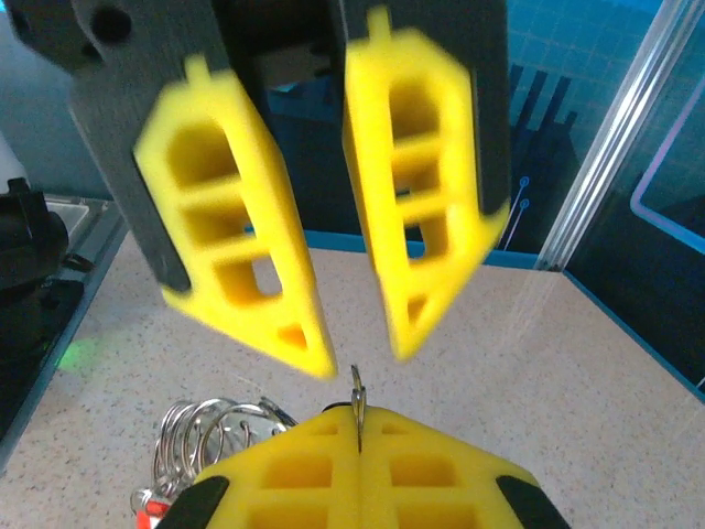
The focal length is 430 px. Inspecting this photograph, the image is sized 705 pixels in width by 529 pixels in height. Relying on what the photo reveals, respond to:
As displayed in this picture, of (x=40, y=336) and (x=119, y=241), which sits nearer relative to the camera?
(x=40, y=336)

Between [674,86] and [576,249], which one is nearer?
[674,86]

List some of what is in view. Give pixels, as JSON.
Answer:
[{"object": "keyring", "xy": [356, 395]}]

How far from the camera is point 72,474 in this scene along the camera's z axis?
0.957ft

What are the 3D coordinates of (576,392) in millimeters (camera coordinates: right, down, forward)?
(253, 141, 487)

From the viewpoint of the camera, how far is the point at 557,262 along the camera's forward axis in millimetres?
813

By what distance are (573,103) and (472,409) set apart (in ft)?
1.732

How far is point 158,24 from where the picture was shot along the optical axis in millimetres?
63

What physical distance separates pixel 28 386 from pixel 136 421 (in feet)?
0.295

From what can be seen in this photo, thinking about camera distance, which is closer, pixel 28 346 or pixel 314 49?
pixel 314 49

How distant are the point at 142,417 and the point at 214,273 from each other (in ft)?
1.057

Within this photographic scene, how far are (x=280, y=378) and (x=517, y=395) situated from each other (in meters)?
0.252

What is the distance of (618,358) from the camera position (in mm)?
567

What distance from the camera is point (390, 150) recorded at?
7.2 centimetres

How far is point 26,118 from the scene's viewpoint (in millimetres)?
553

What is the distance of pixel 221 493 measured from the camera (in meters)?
0.060

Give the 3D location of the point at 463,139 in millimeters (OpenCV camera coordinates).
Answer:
(19, -22, 74)

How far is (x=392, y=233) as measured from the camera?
0.256 feet
